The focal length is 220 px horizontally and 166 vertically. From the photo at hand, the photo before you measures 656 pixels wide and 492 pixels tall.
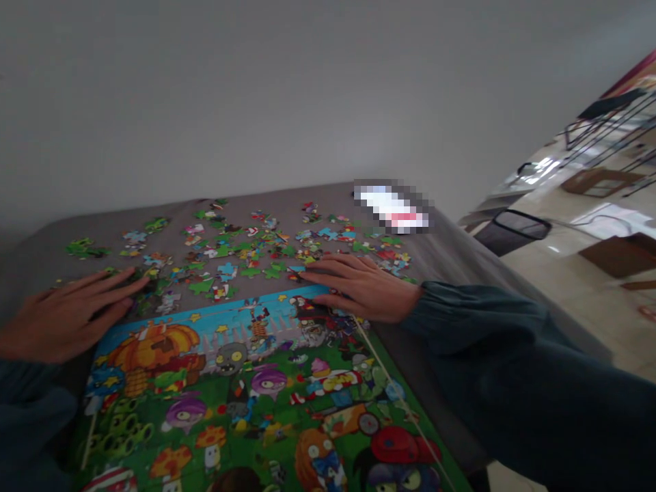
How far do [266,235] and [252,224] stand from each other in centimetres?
4.2

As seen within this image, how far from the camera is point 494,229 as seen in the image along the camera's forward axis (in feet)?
3.996

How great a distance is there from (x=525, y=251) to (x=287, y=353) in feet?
7.049

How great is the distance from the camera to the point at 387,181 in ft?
1.585

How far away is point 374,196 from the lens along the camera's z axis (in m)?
0.471

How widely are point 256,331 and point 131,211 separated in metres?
0.350

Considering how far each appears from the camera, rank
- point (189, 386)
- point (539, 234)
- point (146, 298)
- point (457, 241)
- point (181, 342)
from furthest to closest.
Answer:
1. point (539, 234)
2. point (457, 241)
3. point (146, 298)
4. point (181, 342)
5. point (189, 386)

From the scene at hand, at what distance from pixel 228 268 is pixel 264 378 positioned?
7.00 inches

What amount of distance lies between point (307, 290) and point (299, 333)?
0.232 ft

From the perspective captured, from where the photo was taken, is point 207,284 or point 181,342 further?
point 207,284

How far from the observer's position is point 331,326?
0.874ft

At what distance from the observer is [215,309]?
0.255 m

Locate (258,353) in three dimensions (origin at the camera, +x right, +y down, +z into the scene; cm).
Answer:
(-7.5, 15.6, 22.8)

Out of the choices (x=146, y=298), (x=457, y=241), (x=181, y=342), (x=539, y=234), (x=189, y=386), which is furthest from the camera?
(x=539, y=234)

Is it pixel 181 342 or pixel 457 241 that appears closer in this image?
pixel 181 342

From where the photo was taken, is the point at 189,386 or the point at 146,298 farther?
the point at 146,298

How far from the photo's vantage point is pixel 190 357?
8.30 inches

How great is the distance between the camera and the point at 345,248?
361 millimetres

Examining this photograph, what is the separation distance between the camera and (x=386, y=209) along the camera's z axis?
1.565ft

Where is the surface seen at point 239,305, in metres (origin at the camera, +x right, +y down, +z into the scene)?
(-0.113, 0.101, 0.264)

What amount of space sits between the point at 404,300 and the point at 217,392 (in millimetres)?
222

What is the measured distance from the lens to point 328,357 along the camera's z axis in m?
0.240

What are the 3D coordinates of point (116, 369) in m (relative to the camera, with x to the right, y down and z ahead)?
(-0.212, 0.167, 0.191)
